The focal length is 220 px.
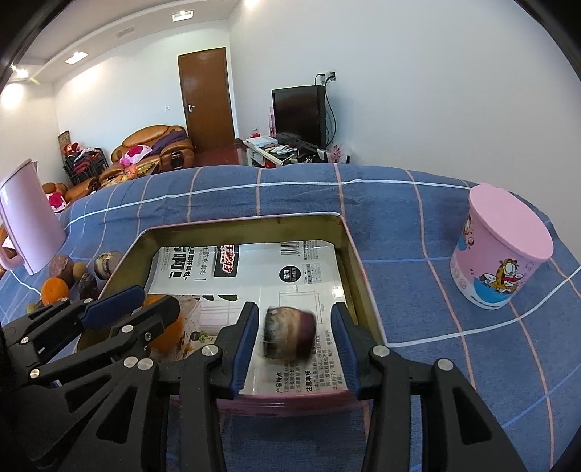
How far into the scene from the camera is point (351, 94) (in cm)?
108.9

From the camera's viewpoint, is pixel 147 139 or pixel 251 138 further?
pixel 147 139

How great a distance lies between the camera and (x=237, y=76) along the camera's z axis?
2846mm

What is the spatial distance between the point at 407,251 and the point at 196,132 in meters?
4.356

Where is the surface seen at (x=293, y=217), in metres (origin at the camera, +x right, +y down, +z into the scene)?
(0.000, -0.029, 0.199)

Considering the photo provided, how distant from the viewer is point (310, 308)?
17.2cm

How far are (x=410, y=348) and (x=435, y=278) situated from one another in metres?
0.086

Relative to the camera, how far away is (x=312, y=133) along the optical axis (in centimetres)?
139.4

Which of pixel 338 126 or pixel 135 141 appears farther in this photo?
pixel 135 141

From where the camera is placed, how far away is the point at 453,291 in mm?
171

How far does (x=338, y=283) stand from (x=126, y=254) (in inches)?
7.70

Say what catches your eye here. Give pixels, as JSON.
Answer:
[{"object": "pink lidded cup", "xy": [501, 251]}, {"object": "pink jug", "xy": [28, 218]}]

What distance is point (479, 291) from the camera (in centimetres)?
14.5

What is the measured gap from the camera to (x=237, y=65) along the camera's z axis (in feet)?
8.687

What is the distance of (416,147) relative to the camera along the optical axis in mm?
864

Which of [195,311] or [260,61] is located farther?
[260,61]

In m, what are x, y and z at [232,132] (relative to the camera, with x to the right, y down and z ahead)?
(-1.169, -2.282, 3.802)

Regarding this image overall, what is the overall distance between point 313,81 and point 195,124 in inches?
117.59
